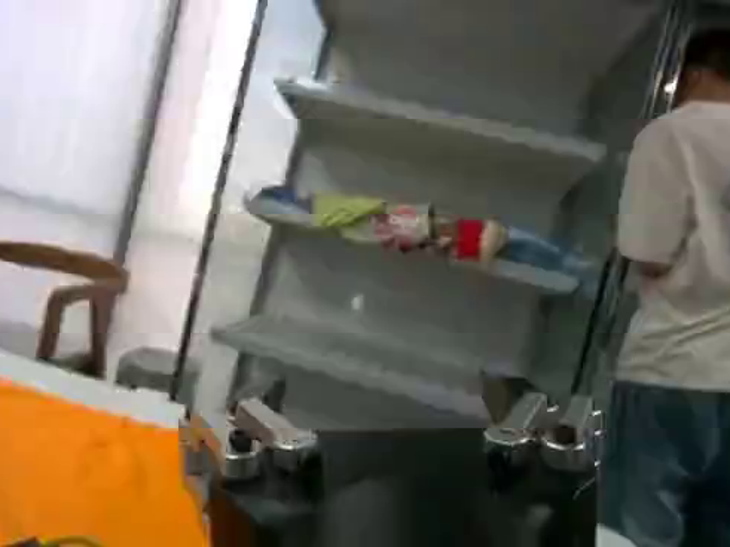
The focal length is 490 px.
Question: What's the length of the vector from the shirt at pixel (x=34, y=454) to pixel (x=445, y=167)?
Answer: 1.41 m

Question: In this picture, how far from the camera is pixel (x=552, y=112)?
Answer: 1.58 m

Question: Looking at this photo, is pixel (x=445, y=167) or pixel (x=324, y=353) farther from where the picture was taken?
Answer: pixel (x=445, y=167)

Question: Compute the depth of the shirt at pixel (x=34, y=454) in camera coordinates.
Answer: 0.42 m

Question: Compute the depth of pixel (x=556, y=42) in camera coordinates.
Answer: 1.48 m

Question: depth from camera for pixel (x=30, y=259)
Answer: 1.80 m

Question: Where along the depth axis is pixel (x=136, y=306), counting from the camera?
Answer: 2.03 m

